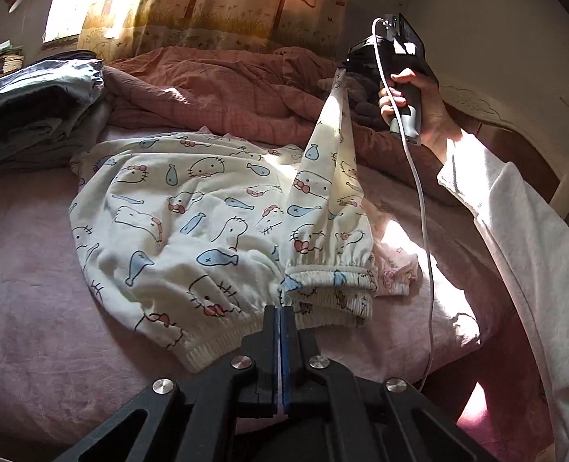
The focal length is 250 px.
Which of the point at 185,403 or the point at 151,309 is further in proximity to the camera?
the point at 151,309

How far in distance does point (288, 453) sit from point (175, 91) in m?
0.62

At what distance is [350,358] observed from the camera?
0.18m

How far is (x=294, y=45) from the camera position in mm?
1169

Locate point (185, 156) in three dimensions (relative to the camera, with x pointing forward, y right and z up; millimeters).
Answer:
(300, -128, 99)

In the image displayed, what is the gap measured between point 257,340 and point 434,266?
0.31m

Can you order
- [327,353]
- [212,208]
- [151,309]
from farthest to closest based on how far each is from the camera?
[212,208] → [327,353] → [151,309]

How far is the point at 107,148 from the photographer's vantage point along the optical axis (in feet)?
0.94

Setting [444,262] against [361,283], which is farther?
[444,262]

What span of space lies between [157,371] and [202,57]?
1.16 meters

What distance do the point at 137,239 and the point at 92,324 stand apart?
0.07 m

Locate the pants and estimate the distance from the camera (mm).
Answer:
(178, 229), 216 mm

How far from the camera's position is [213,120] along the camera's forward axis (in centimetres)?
47.7

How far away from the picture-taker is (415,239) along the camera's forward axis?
35.3 cm

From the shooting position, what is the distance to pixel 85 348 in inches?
4.52

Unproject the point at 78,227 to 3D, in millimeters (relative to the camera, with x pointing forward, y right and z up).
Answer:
(179, -197, 8)

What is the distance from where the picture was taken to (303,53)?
0.86m

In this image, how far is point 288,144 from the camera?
21.43 inches

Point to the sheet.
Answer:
(24, 286)
